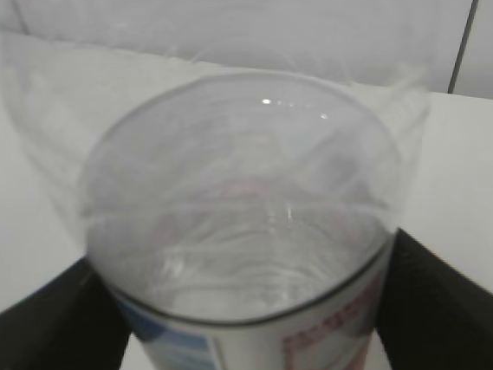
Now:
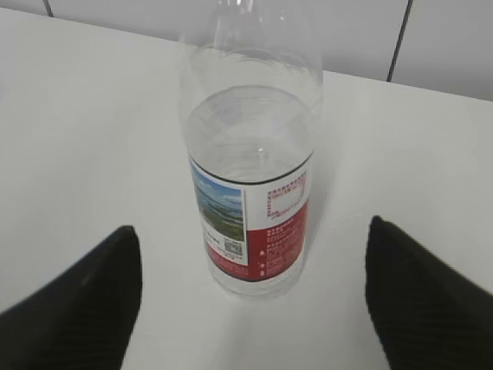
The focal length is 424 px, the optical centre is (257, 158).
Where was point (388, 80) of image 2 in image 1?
[450, 93]
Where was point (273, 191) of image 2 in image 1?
[298, 336]
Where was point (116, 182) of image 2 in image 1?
[61, 252]
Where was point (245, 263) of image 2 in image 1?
out of view
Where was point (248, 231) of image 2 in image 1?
out of view
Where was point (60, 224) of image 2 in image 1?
out of view
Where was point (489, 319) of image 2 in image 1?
on the gripper
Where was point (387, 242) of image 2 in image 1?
on the gripper
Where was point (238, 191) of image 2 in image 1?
[202, 342]
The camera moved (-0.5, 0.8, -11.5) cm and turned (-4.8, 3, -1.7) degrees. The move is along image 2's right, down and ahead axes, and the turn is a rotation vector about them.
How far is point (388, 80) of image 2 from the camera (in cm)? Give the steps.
Match in image 1: (450, 93)
Lens distortion: small
With the camera's turn undone = (450, 93) rotated by (4.8, -3, 1.7) degrees = (429, 63)
Disparity in x = 429 - 388 = 41 px
Pixels from centre = 429 - 257 = 172 px
Depth = (focal length * move right - pixels from centre * move ahead) / disparity = (424 * (-0.5) - 172 * (-11.5)) / 41 = (-212 - (-1978)) / 41 = 1766 / 41 = 43.1 cm
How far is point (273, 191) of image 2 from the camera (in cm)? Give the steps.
Match in image 1: (298, 336)
Lens distortion: small
With the camera's turn undone = (298, 336) rotated by (4.8, -3, 1.7) degrees = (270, 296)
Disparity in y = 296 - 191 = 105 px
Pixels from centre = 296 - 158 = 138 px
Depth = (focal length * move down - pixels from centre * move ahead) / disparity = (424 * 0.8 - 138 * (-11.5)) / 105 = (339.2 - (-1587)) / 105 = 1926.2 / 105 = 18.3 cm
